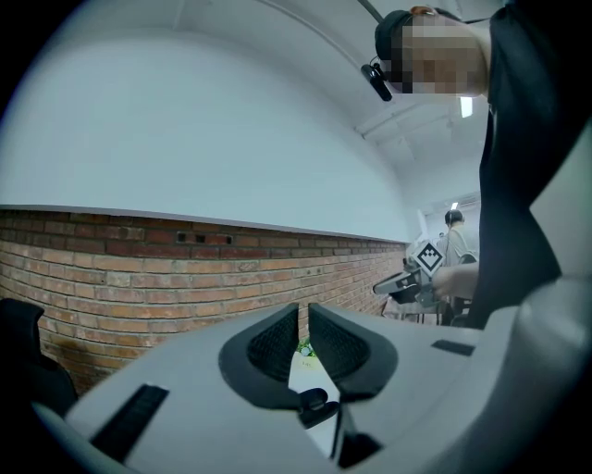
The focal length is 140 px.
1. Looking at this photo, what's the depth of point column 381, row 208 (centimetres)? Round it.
142 cm.
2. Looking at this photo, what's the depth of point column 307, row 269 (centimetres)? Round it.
82 cm.
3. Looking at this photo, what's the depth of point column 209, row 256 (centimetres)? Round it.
52 cm.
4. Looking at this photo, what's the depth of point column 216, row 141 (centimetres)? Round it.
46 cm.
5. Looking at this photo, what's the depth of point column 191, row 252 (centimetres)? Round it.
48 cm.
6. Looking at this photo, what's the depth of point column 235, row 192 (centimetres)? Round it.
49 cm.
